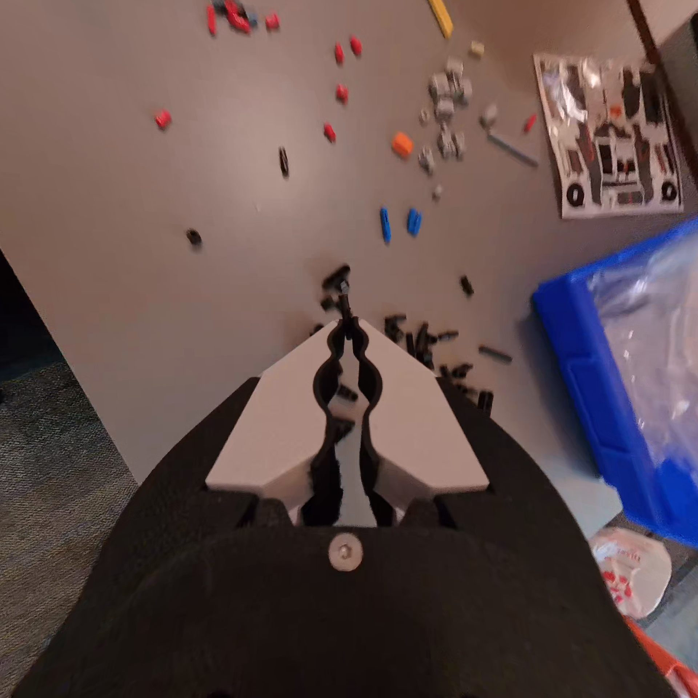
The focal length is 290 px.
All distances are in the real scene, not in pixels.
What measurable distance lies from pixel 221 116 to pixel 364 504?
29.3 cm

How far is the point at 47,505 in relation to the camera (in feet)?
2.56

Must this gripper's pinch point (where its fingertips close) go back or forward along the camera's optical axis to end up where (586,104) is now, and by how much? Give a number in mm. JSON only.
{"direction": "forward", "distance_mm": 128}

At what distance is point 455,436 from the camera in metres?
0.07

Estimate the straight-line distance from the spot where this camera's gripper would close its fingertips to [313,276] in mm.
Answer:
77

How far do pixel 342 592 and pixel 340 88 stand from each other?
0.939 ft

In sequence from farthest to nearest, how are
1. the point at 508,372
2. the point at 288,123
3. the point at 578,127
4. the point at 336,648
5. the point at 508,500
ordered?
the point at 578,127
the point at 508,372
the point at 288,123
the point at 508,500
the point at 336,648

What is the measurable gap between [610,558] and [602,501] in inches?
51.85

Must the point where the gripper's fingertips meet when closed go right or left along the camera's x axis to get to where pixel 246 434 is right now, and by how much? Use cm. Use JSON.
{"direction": "left", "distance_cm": 2.7}

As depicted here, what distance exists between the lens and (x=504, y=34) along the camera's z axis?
0.26 meters

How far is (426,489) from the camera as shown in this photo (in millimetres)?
63

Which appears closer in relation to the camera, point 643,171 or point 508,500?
point 508,500

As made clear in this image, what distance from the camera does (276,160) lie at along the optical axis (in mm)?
210

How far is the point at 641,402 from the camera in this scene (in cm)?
20.8

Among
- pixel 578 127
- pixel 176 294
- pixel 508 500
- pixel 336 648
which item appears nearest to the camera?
pixel 336 648

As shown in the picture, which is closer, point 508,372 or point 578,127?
point 508,372

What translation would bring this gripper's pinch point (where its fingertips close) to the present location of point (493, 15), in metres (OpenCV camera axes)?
(0.127, -0.280, 0.107)

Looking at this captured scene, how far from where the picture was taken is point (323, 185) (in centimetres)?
21.8

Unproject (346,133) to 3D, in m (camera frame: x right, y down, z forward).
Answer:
(-0.002, -0.164, 0.223)

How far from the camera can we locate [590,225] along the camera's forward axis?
0.28 meters

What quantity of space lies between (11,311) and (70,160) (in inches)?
11.47

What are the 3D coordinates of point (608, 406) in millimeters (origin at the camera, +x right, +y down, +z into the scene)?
(189, 42, 214)

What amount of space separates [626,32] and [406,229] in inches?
13.07

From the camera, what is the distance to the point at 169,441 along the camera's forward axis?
7.35 inches

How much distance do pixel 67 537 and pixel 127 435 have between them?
0.98m

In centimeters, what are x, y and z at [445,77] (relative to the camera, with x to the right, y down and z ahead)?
(7.8, -22.0, 23.7)

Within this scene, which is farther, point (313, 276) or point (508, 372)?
point (508, 372)
